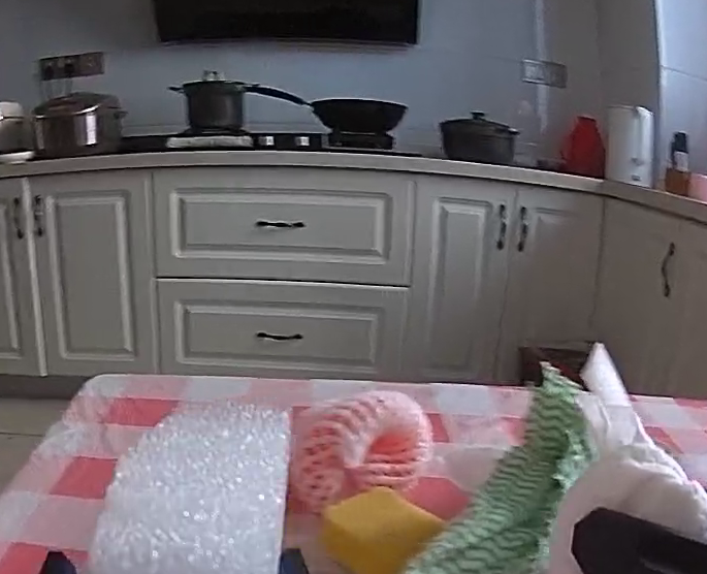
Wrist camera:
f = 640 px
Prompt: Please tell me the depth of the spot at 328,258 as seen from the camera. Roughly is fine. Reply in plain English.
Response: Relative to the camera, the spot at 328,258 sits at a depth of 6 ft.

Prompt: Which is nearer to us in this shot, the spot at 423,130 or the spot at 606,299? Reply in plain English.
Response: Between the spot at 423,130 and the spot at 606,299, the one more in the foreground is the spot at 606,299.

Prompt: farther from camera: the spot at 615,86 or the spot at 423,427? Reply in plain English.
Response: Of the spot at 615,86 and the spot at 423,427, the one farther from the camera is the spot at 615,86.

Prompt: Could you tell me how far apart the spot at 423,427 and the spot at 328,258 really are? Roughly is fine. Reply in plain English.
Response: A straight line from the spot at 423,427 to the spot at 328,258 would be 5 ft long.

